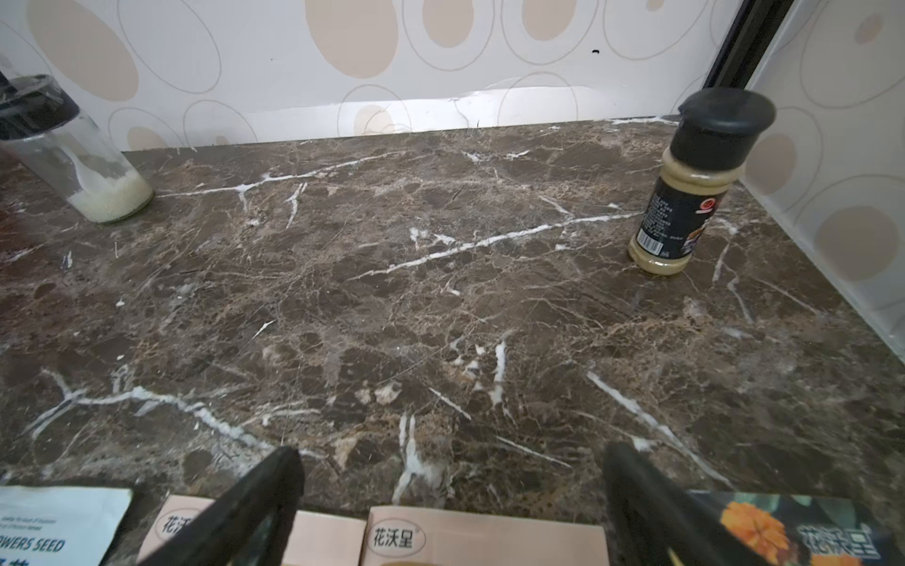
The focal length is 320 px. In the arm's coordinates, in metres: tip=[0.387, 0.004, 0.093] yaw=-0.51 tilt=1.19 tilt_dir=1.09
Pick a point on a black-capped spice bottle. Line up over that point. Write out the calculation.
Black-capped spice bottle: pixel (727, 116)
Where the gripper would land: (464, 508)
Offset right in the picture ~ 0.140 m
Offset up in the picture ~ 0.139 m
Picture right, in the arm's axes = (cos(yaw), sin(yaw)) = (cos(-0.51), sin(-0.51)) = (0.873, -0.488)
Picture up, in the arm's axes = (-sin(yaw), cos(yaw)) = (0.488, 0.873)
Move = offset right * picture right + offset up * picture up = 0.140 * (0.873, -0.488) + 0.139 * (0.488, 0.873) = (0.190, 0.053) m
Goal = tip + move = (0.387, 0.004) + (0.190, 0.053) = (0.577, 0.057) m
Distance to move = sqrt(0.190**2 + 0.053**2) = 0.197 m
Lined up to begin with (within 0.02 m)? 0.197 >= 0.02, so no
